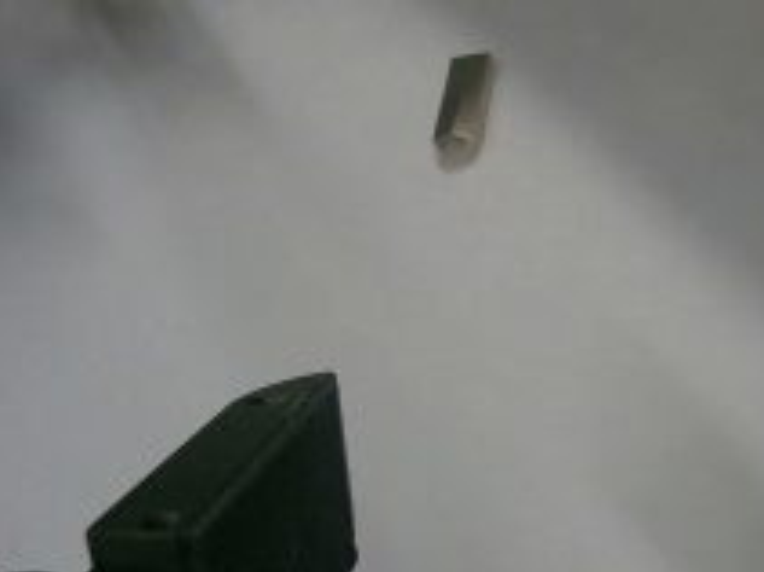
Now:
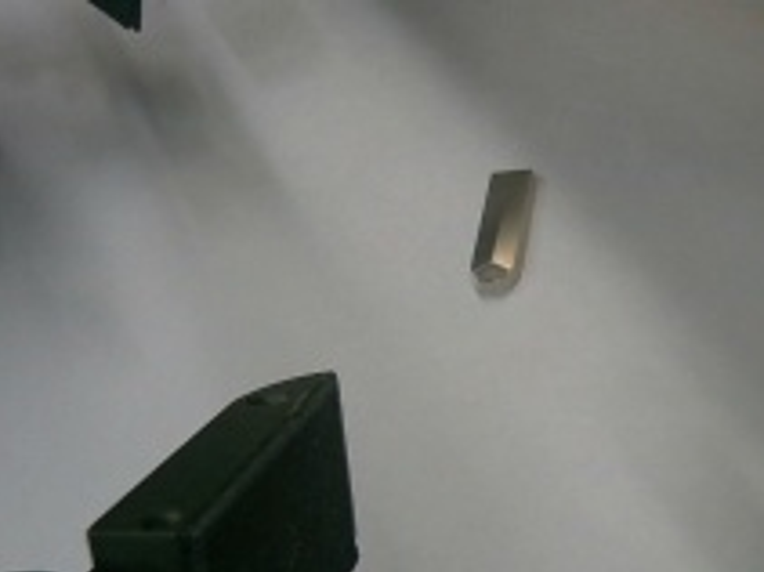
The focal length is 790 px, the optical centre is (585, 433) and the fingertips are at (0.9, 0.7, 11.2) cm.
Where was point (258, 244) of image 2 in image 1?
[227, 139]
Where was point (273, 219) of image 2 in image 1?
[240, 120]
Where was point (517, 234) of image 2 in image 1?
[477, 109]
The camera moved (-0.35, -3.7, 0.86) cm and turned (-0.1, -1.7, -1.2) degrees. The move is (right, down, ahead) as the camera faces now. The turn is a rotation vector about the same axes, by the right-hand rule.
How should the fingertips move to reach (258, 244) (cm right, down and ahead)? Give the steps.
Same point in image 1: (227, 139)
Lens distortion: small
Without the rotation = (227, 139) rotated by (0.1, 1.7, 1.2) degrees = (261, 134)
Shift in y = 134 - 244 = -110 px
Pixels from centre = 134 - 433 = -299 px
Depth = (focal length * move down - pixels from centre * move ahead) / shift = (790 * (-3.7) - (-299) * 0.86) / (-110) = (-2923 - (-257.14)) / (-110) = -2665.86 / (-110) = 24.2 cm
Right of the camera = (x - centre x) * depth / focal length = (258 - 585) * 24.2 / 790 = -10.0 cm
Down from the camera = (y - centre y) * depth / focal length = (244 - 433) * 24.2 / 790 = -5.8 cm
From the fingertips = (right, down, depth) - fingertips = (-10.0, -5.8, 24.2) - (0.9, 0.7, 11.2) = (-10.9, -6.5, 13.0) cm
Between the fingers? no
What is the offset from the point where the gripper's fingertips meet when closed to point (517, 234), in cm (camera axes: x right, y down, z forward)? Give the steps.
Same point in image 1: (477, 109)
Lens distortion: small
Without the rotation = (477, 109) rotated by (0.1, 1.7, 1.2) degrees = (508, 107)
Shift in y = 107 - 234 = -127 px
Pixels from centre = 107 - 433 = -326 px
Depth = (focal length * move down - pixels from centre * move ahead) / shift = (790 * (-3.7) - (-326) * 0.86) / (-127) = (-2923 - (-280.36)) / (-127) = -2642.64 / (-127) = 20.8 cm
Right of the camera = (x - centre x) * depth / focal length = (517 - 585) * 20.8 / 790 = -1.8 cm
Down from the camera = (y - centre y) * depth / focal length = (234 - 433) * 20.8 / 790 = -5.2 cm
From the fingertips = (right, down, depth) - fingertips = (-1.8, -5.2, 20.8) - (0.9, 0.7, 11.2) = (-2.7, -5.9, 9.6) cm
Between the fingers? no
